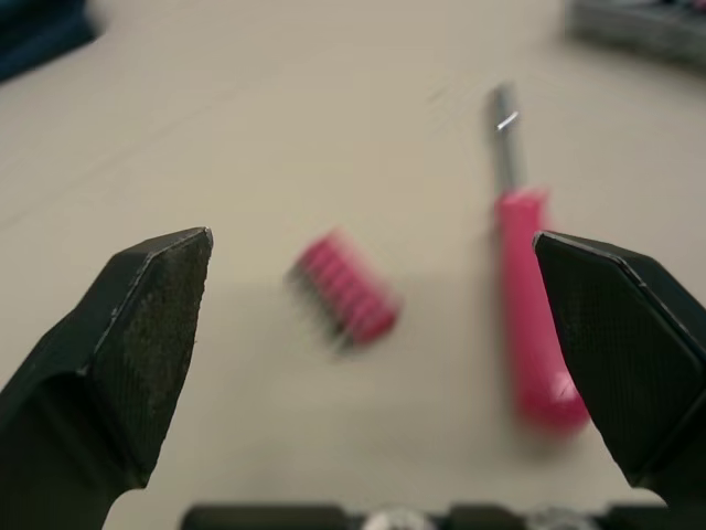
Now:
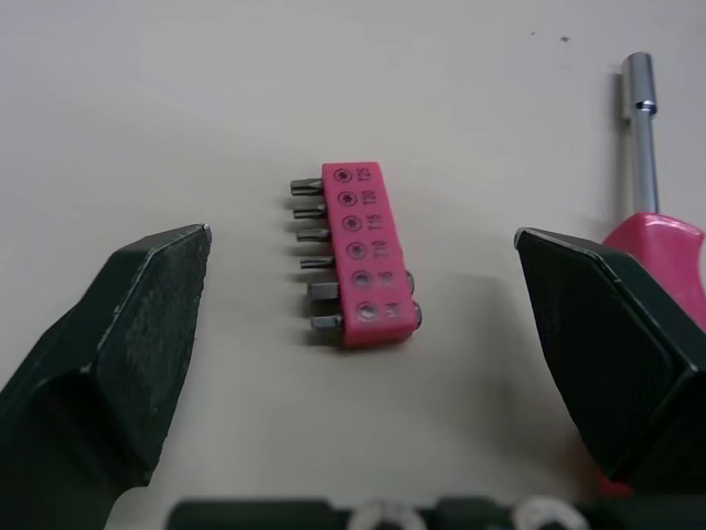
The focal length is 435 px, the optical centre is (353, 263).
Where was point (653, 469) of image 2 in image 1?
on the gripper
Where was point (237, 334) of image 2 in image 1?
[327, 344]
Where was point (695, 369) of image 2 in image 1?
on the gripper
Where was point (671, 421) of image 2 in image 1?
on the gripper
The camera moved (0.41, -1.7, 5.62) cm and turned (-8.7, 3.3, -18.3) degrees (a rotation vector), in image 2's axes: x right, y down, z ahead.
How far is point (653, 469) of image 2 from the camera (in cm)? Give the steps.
Same point in image 1: it moves with the camera, so can't triangulate
Depth by eye ≈ 6.1 cm
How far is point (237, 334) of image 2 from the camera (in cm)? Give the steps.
Same point in image 1: (327, 344)
Lens distortion: small
Without the rotation = (327, 344) rotated by (8.7, -3.3, 18.3) degrees = (289, 262)
Disparity in y = 262 - 334 = -72 px
Pixels from centre = 262 - 263 = -1 px
Depth = (focal length · move down - pixels from centre · move ahead) / disparity = (435 · (-1.7) - (-1) · 5.62) / (-72) = (-739.5 - (-5.62)) / (-72) = -733.88 / (-72) = 10.2 cm
